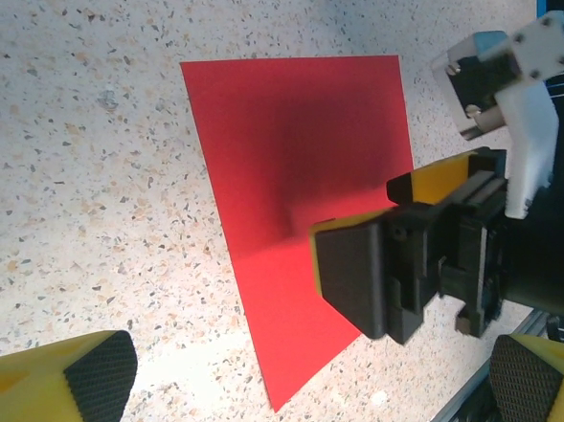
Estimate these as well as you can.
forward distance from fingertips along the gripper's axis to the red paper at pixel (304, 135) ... 16.1 cm.
